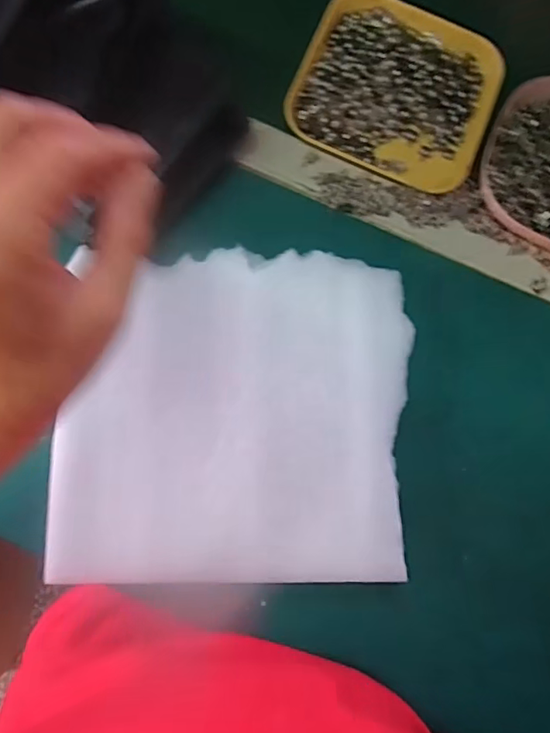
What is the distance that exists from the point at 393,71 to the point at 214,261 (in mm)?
218

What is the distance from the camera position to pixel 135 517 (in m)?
0.333

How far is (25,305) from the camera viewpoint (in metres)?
0.161

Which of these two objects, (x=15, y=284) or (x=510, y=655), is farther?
(x=510, y=655)

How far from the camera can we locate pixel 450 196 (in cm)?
40.2

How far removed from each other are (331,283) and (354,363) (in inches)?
2.34

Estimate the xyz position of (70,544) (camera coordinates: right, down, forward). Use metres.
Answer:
(-0.125, 0.109, 0.321)

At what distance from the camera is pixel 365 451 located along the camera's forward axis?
0.357 m

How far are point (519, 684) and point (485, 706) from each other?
0.092 ft

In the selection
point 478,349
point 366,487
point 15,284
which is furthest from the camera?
point 478,349

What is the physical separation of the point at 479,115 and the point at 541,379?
21.0 cm

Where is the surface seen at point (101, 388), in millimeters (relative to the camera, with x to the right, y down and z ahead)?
(-112, 14, 337)

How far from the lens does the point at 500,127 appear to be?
406 mm

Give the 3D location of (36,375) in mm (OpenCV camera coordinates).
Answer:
(-81, 3, 175)

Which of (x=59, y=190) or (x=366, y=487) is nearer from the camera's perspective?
(x=59, y=190)

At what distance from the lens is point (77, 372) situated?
7.53 inches

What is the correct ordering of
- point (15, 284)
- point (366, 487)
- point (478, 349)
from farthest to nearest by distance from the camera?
point (478, 349) → point (366, 487) → point (15, 284)

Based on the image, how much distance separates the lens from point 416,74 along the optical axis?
42.7cm

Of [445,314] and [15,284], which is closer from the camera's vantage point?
[15,284]

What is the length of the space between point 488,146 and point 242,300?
219 millimetres

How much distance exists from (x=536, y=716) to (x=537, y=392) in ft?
0.680

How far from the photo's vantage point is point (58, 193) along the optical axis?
0.163 meters

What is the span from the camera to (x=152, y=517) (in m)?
0.336
